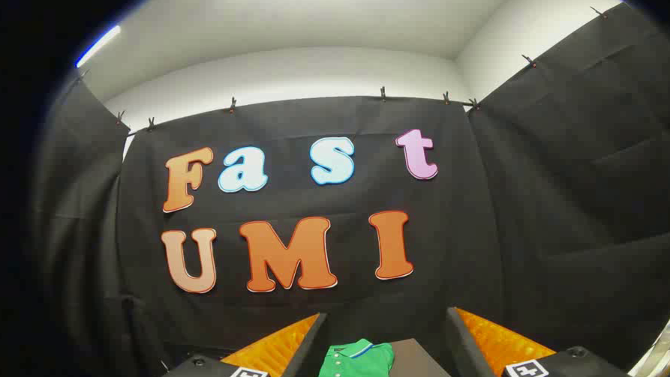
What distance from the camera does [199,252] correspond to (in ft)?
3.04

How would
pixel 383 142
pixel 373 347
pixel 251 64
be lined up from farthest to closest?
pixel 251 64 > pixel 383 142 > pixel 373 347

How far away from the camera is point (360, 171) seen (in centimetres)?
110.6

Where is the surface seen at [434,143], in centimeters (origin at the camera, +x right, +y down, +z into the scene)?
(51.7, -28.6, 119.0)

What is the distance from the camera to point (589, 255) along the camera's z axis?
1.525ft

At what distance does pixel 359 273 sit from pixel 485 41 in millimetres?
2199

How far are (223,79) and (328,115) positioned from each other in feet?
3.77

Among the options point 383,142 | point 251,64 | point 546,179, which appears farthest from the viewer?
point 251,64

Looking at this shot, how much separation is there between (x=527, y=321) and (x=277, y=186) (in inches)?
54.30

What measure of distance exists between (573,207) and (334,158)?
1.08m

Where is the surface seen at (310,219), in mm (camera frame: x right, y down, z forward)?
(-103, 145, 1006)

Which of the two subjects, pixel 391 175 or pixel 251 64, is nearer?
pixel 391 175

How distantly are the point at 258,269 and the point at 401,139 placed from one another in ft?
3.17

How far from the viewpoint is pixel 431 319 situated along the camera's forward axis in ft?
2.84

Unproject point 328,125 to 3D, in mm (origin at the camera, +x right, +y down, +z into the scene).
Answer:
(-41, -367, 1196)

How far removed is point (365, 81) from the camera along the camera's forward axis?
5.477ft

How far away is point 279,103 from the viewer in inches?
48.34

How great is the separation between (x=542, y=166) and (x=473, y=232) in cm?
50.8

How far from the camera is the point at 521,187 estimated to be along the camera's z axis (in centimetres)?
87.4

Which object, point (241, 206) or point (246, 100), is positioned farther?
point (246, 100)

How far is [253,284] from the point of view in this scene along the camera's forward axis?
0.90m

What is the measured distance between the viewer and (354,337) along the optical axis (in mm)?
830
